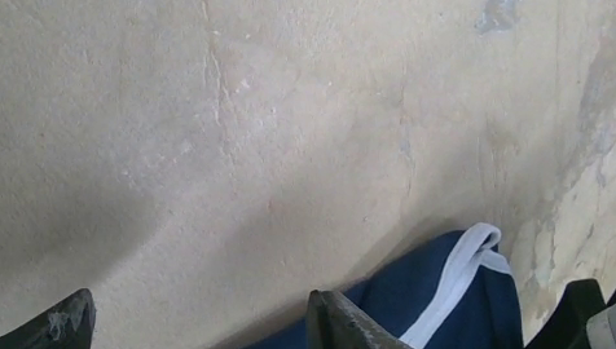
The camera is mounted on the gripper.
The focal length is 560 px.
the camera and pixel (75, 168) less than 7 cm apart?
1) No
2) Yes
1) No
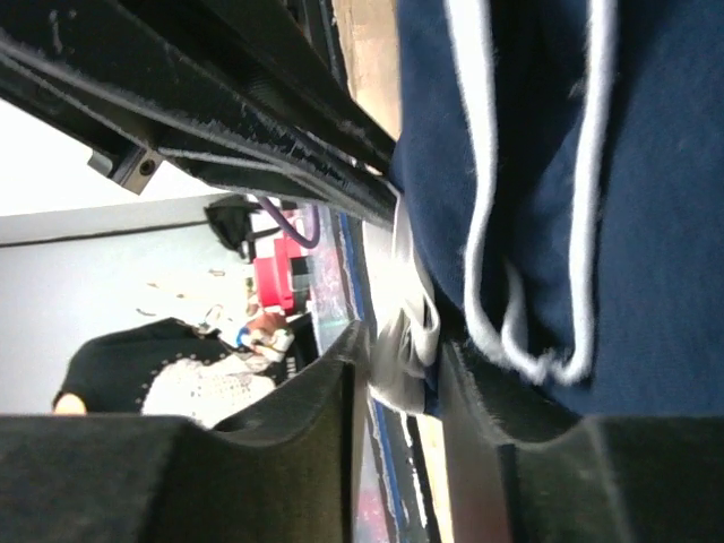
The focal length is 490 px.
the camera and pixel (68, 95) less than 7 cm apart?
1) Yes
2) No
2) No
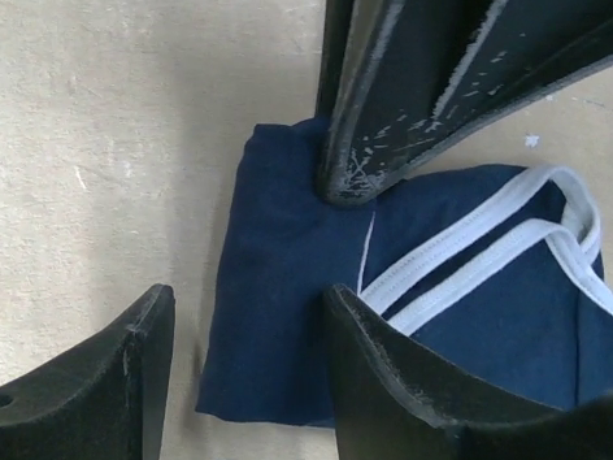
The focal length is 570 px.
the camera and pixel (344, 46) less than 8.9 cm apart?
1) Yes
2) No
2) No
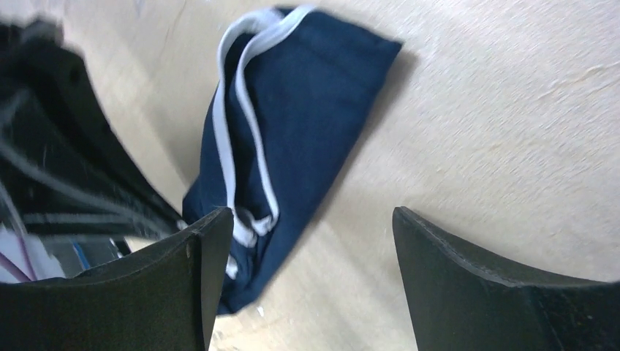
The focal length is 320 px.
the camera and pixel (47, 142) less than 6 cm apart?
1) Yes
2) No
2) No
